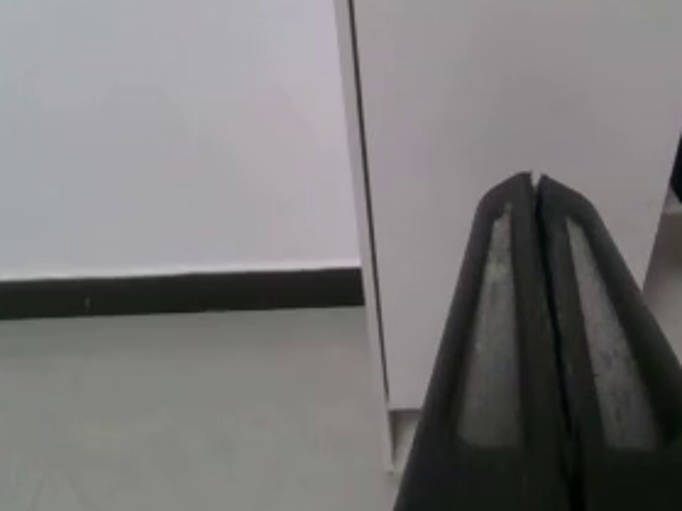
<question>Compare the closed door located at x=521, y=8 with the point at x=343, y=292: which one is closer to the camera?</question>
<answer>The closed door located at x=521, y=8 is the nearer one.</answer>
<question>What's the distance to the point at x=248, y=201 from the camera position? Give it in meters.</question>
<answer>It's about 0.931 m away.</answer>
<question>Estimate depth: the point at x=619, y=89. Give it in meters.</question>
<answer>Somewhere near 0.508 m.</answer>
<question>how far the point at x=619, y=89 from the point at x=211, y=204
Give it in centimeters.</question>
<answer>Approximately 54.0 cm.</answer>
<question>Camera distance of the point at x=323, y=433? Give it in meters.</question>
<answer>The depth is 0.926 m.</answer>
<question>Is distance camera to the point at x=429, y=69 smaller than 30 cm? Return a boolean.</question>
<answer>false</answer>
